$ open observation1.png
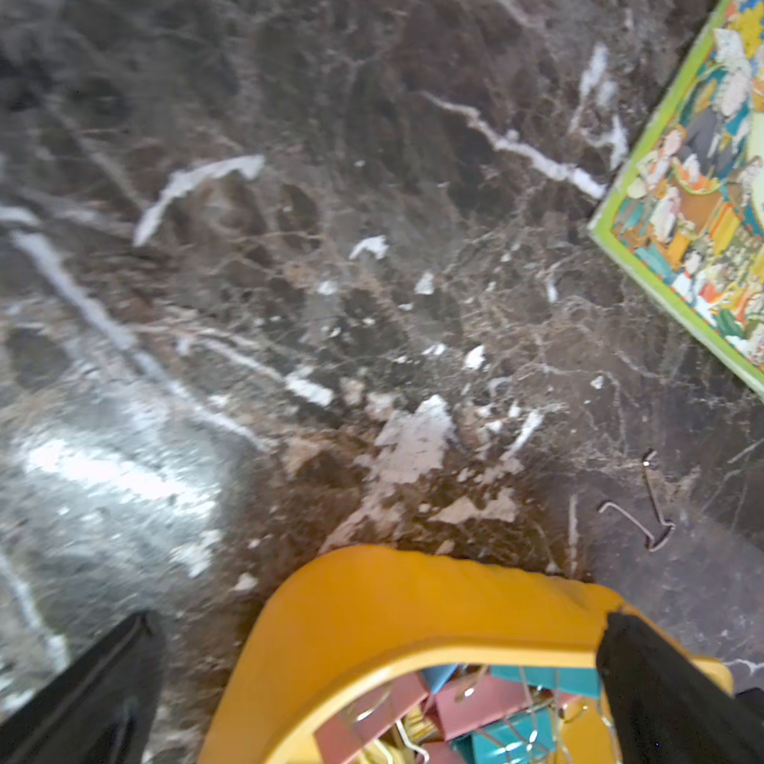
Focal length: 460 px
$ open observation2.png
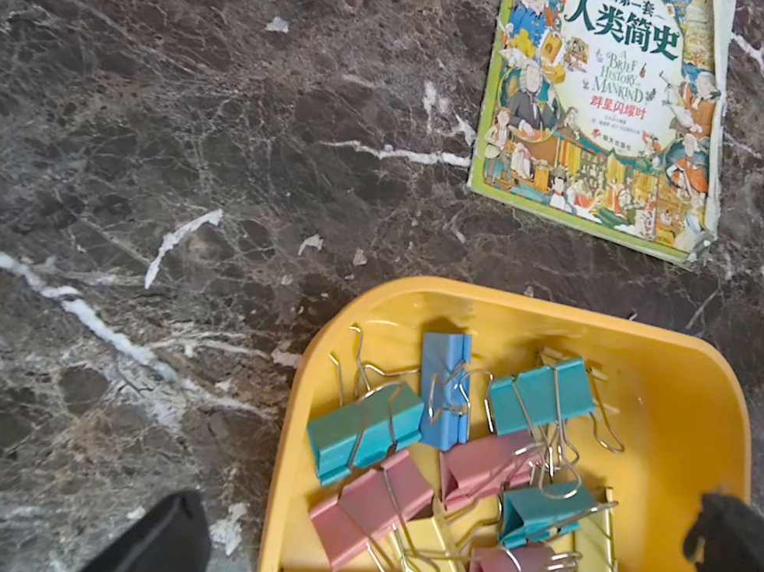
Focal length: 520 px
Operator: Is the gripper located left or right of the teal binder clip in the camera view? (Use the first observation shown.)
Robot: Left
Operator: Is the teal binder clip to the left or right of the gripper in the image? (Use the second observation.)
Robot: Right
